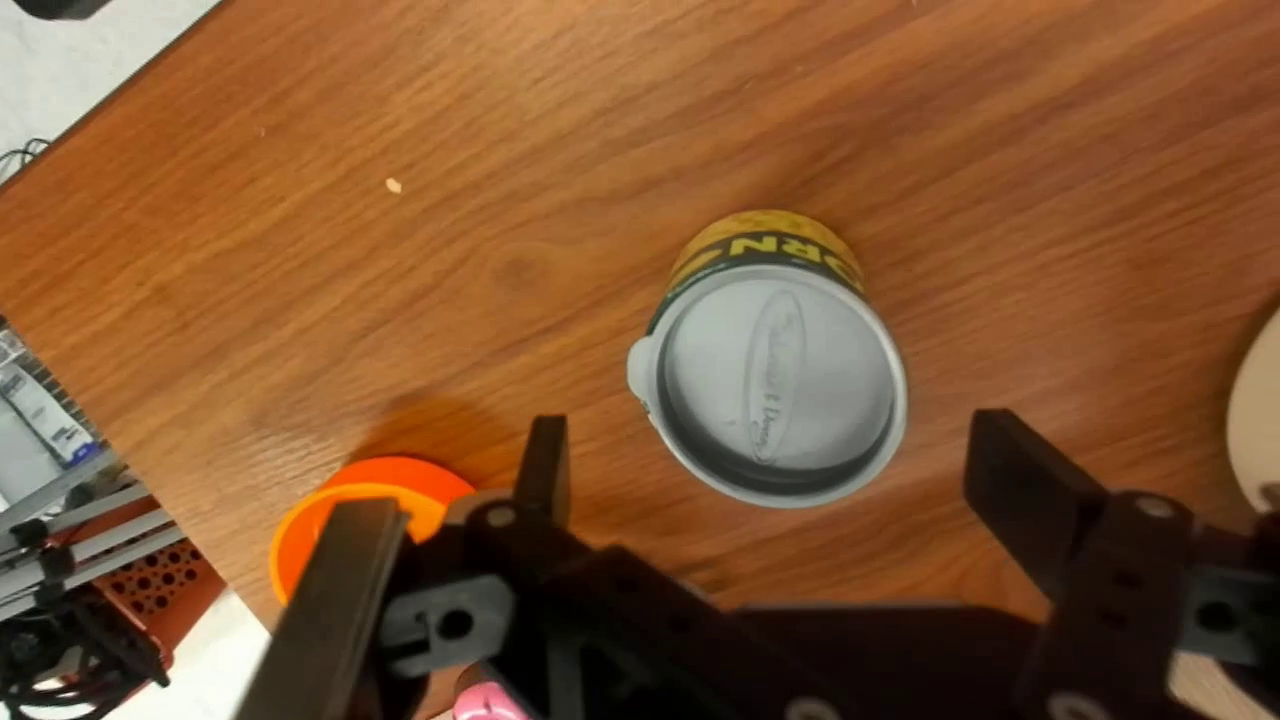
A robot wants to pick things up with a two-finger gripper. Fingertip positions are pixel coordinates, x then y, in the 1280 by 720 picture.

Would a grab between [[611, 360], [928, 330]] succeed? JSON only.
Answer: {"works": true}

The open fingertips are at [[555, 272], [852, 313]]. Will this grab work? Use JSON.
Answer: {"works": false, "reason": "finger_hits_object"}

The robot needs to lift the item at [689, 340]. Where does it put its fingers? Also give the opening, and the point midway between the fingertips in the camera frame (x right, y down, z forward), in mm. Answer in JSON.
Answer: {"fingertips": [[606, 332], [929, 359]], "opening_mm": 90, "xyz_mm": [35, -4, 206]}

